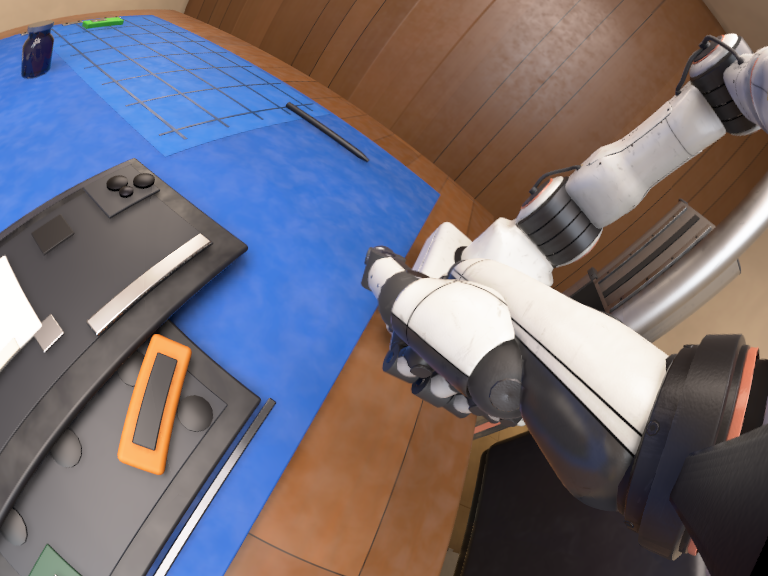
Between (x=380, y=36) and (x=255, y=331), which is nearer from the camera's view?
(x=255, y=331)

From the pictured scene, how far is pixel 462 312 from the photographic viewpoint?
0.111 meters

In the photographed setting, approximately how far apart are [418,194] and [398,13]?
1.055m

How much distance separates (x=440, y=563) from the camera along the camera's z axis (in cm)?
27.3

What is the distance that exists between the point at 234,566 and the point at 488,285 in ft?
1.061

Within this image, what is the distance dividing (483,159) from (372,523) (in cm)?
148.1

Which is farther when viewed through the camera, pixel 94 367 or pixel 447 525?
pixel 447 525

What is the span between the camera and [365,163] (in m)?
0.775

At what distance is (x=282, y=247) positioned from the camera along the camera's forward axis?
0.440m

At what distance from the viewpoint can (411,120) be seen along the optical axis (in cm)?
134.7

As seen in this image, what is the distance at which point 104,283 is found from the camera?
0.737 feet

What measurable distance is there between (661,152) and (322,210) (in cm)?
54.5

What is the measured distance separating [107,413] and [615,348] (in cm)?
34.5

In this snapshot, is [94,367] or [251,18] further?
[251,18]

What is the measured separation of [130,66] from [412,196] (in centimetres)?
91.4

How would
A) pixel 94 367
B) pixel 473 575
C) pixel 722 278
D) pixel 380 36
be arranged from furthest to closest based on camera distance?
pixel 380 36 → pixel 473 575 → pixel 722 278 → pixel 94 367

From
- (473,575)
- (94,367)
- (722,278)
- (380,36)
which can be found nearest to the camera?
(94,367)

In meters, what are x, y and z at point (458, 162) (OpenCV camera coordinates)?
(0.369, -0.622, 1.396)

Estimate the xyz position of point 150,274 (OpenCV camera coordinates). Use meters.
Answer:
(-0.248, -0.014, 0.258)

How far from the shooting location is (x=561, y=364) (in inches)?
2.94

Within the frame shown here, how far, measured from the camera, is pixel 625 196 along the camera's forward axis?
0.966 ft

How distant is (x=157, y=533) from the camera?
5.73 inches

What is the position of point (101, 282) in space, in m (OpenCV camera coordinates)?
(-0.296, -0.006, 0.223)
